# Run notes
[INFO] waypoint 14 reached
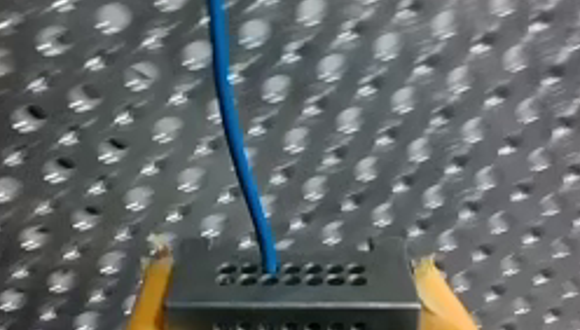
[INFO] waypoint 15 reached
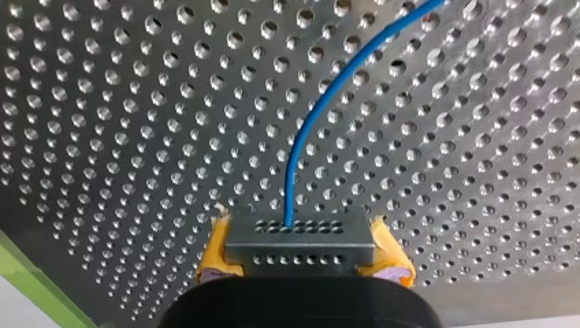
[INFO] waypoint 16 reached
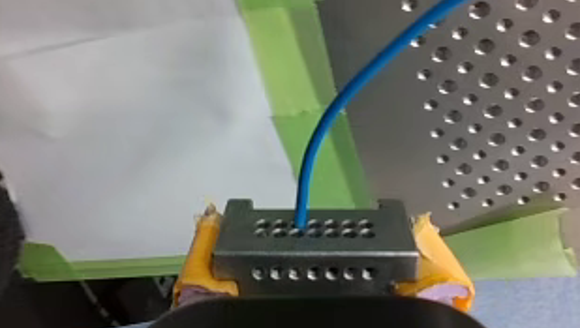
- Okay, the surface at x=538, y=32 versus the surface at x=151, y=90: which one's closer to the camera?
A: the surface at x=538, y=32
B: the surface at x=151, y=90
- A
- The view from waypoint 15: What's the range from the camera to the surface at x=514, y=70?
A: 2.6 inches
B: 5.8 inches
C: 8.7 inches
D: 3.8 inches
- C
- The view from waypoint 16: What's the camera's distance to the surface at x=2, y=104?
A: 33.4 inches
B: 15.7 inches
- B
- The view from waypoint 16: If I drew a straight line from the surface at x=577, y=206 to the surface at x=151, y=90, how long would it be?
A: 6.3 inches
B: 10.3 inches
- B
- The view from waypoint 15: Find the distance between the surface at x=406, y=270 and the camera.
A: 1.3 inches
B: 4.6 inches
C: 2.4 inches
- B
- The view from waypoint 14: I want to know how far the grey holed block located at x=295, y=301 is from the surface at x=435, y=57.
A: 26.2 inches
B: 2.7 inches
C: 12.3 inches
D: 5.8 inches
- D
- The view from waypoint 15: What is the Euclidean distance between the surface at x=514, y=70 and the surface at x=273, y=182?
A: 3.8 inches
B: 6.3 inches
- B
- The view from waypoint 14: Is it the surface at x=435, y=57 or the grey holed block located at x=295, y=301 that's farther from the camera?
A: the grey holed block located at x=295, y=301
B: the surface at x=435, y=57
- B
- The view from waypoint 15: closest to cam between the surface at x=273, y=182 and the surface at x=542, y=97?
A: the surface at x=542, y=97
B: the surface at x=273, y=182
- A
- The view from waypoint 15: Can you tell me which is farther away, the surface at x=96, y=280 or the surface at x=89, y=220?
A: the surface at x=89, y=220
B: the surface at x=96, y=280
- B
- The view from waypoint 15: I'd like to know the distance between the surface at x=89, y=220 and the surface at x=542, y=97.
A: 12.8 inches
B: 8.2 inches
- A
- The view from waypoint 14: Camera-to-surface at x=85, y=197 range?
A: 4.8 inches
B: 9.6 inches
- B
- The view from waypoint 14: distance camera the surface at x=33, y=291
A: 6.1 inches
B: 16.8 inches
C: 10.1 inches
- C
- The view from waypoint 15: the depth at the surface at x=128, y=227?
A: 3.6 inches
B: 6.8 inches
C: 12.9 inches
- C
